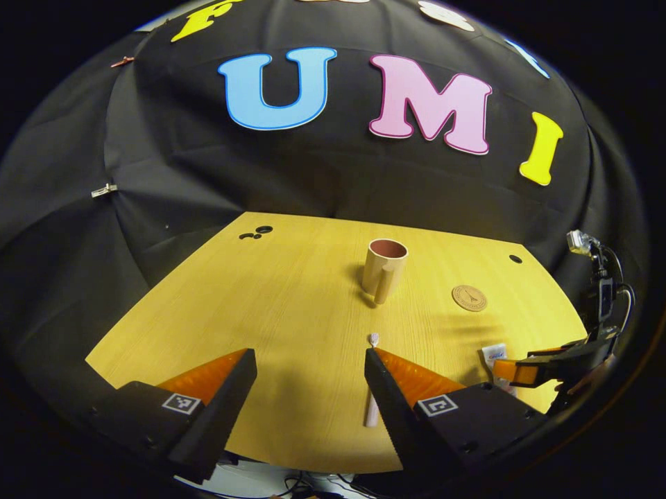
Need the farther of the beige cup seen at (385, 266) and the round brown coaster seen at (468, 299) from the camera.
I think the round brown coaster.
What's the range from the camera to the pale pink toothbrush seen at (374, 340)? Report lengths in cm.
Roughly 30.7 centimeters.
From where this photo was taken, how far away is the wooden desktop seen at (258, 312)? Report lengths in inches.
About 13.5 inches from the camera.
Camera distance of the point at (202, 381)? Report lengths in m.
0.085 meters from the camera.
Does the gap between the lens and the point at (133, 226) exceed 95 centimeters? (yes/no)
No.
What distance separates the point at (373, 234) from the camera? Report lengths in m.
Estimated at 0.630 meters.
